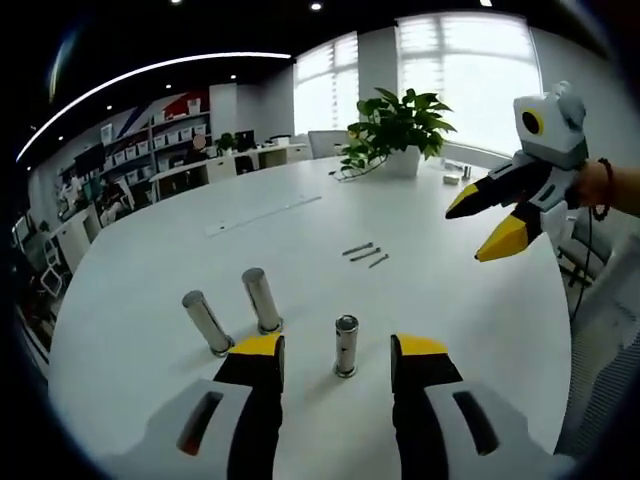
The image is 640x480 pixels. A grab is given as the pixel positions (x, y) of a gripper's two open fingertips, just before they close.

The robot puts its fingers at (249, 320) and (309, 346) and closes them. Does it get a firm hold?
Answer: No

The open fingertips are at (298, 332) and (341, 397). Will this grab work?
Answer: No

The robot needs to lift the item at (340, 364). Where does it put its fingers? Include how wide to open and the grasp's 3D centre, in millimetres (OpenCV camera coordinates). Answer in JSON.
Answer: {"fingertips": [[333, 322], [362, 380]], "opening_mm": 53, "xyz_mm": [9, 72, 132]}

